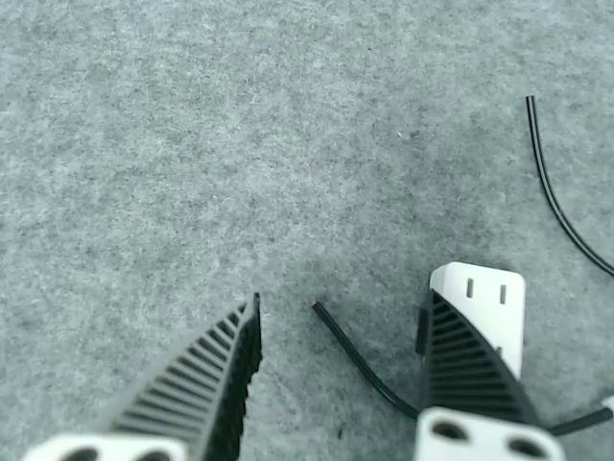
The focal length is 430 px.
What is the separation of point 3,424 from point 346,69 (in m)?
0.203

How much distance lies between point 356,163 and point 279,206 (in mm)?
39

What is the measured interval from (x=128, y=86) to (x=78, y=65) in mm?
27

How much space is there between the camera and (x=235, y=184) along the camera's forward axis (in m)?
0.187

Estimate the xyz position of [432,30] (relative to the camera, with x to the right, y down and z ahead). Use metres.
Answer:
(0.063, -0.099, 0.216)

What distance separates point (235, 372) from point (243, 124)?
128 mm

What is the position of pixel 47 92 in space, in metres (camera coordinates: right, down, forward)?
(-0.117, -0.062, 0.196)

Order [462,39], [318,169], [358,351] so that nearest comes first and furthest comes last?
[358,351] < [318,169] < [462,39]

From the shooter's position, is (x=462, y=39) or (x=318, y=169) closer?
(x=318, y=169)

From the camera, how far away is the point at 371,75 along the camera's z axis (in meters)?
0.207

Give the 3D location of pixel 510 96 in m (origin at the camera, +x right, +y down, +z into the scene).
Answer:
(0.097, -0.064, 0.207)

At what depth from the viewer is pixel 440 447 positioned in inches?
2.74

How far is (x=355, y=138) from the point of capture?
0.196 metres

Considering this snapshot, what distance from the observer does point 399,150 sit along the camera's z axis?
0.195 meters

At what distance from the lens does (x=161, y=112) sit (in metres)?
0.196

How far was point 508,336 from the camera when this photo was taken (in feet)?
0.497

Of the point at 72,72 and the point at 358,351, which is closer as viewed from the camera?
the point at 358,351

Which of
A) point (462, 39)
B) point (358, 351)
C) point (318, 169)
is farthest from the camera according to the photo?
point (462, 39)

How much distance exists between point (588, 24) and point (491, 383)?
22.0 centimetres

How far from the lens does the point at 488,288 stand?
6.15 inches

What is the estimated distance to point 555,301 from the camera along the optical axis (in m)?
0.178

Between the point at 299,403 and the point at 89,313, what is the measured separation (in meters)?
0.088
